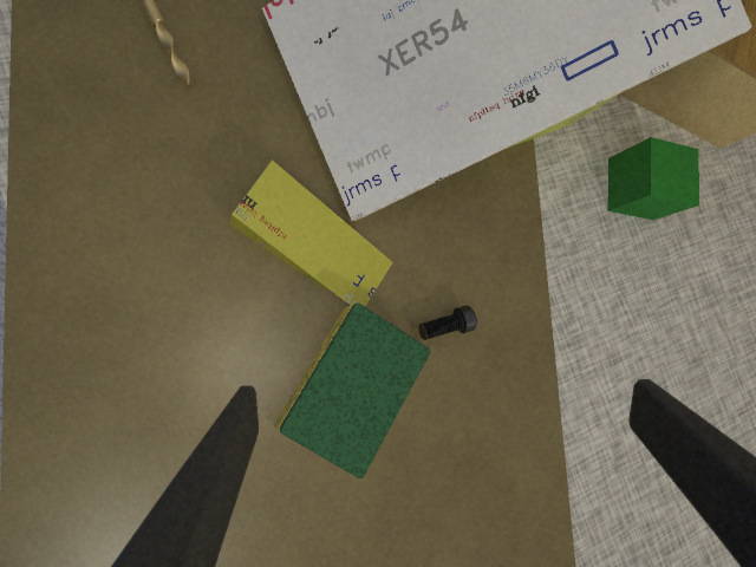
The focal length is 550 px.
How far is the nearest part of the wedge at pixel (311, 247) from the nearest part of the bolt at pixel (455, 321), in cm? 4 cm
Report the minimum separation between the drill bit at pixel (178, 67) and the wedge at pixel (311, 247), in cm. 7 cm
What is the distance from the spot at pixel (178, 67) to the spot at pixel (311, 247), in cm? 14 cm
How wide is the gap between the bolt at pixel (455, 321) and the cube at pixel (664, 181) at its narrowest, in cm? 16 cm
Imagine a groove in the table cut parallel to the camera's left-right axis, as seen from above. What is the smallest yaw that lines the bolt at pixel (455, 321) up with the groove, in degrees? 17°
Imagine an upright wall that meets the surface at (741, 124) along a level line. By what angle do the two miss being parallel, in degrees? 0°
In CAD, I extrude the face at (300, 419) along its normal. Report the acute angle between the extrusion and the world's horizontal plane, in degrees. 90°
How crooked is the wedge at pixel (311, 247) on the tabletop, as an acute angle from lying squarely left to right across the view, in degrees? 32°
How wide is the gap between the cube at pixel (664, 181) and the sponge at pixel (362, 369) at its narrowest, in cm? 21 cm
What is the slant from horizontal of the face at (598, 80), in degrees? 41°
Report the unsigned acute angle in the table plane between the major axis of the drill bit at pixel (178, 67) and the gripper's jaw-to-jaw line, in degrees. 64°
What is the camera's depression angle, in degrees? 71°
